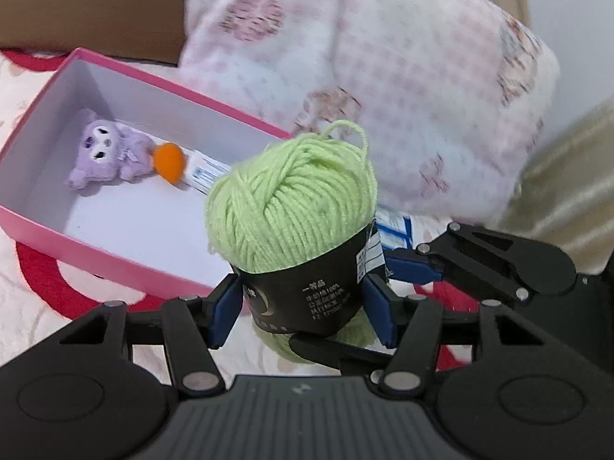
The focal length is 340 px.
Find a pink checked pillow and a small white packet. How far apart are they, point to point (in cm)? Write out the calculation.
Pink checked pillow: pixel (378, 56), depth ≈ 41.7 cm
Small white packet: pixel (205, 173), depth ≈ 41.5 cm
Offset across the image ≈ 27.0 cm
Depth offset = 41.7 − 41.5 = 0.2 cm
Distance = √(offset across the image² + depth offset²) = √(27.0² + 0.2²) = 27.0 cm
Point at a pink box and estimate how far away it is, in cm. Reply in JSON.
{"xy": [24, 235], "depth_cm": 25.7}
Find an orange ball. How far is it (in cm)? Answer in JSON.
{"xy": [169, 162], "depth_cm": 38.5}
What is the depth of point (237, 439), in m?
0.045
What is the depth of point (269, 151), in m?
0.137
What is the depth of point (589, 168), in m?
0.660
